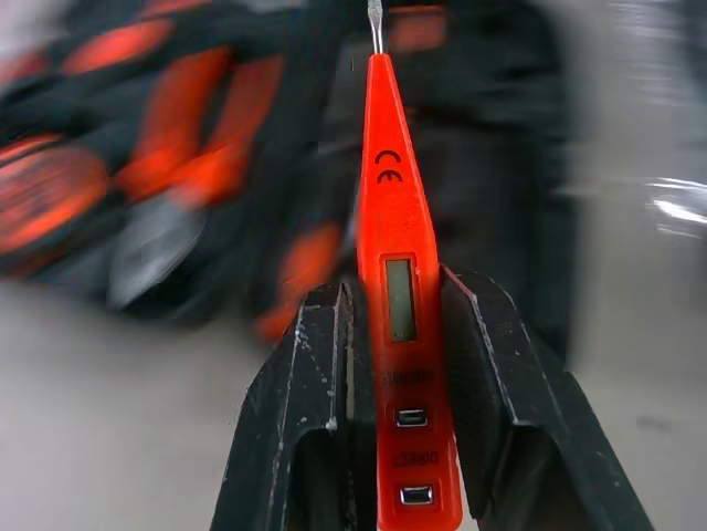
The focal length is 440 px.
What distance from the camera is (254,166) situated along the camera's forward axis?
0.204 meters

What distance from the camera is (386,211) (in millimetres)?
96

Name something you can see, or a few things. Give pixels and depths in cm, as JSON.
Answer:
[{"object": "tester pen", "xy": [391, 278], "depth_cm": 9.0}]

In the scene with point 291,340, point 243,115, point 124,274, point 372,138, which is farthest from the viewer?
point 243,115

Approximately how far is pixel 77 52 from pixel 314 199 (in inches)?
5.82

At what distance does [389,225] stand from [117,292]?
0.451 ft

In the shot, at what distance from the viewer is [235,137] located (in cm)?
21.0

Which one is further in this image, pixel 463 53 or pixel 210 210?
pixel 463 53

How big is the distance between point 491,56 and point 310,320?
0.761 feet

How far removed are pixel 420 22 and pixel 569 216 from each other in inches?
5.75

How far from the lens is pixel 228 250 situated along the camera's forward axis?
0.186 meters

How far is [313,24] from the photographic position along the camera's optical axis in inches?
9.59

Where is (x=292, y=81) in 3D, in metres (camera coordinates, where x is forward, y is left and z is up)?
(0.226, 0.032, 0.096)

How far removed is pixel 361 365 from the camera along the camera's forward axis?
0.216 feet

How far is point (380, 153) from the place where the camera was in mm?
101

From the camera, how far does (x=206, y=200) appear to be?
195mm

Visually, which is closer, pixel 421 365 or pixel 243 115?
pixel 421 365

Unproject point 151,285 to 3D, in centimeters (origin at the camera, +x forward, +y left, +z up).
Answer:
(18.0, 8.3, -0.8)
